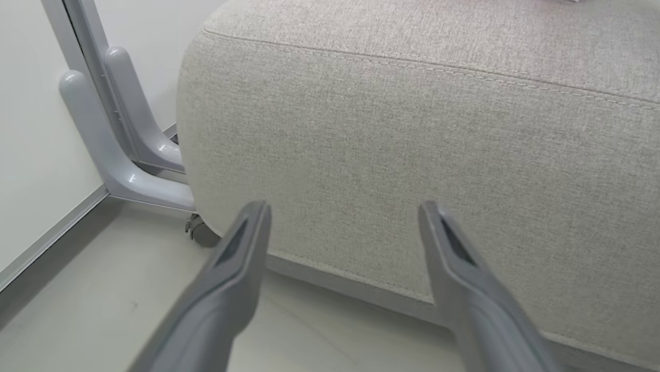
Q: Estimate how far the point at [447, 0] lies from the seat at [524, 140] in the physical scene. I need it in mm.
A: 134
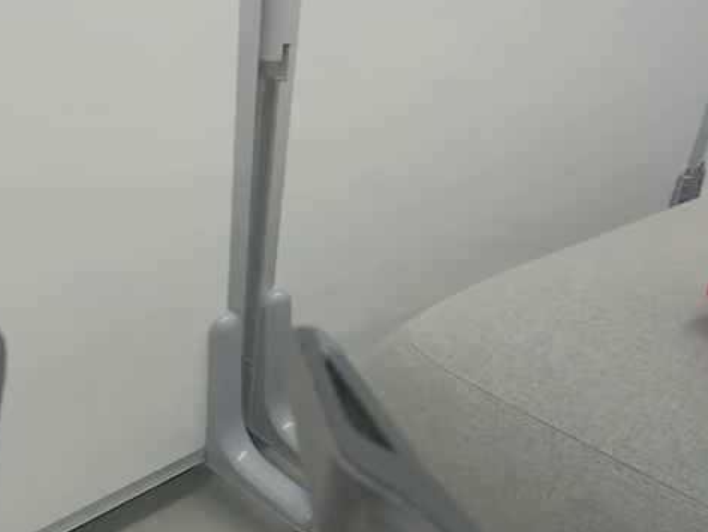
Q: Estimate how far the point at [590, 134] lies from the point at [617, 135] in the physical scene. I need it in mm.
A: 106
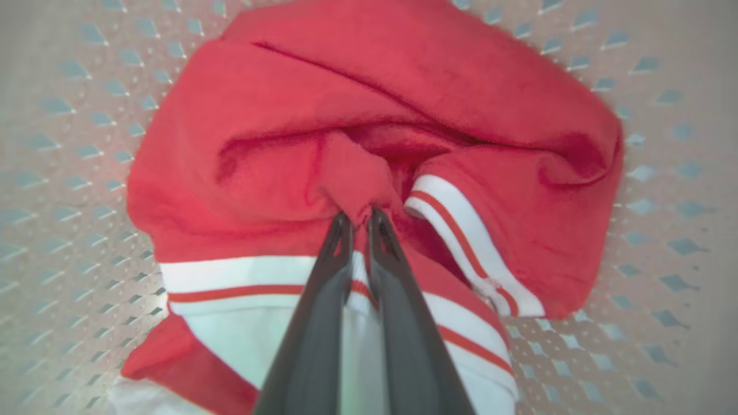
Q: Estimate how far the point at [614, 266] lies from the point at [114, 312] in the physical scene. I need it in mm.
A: 226
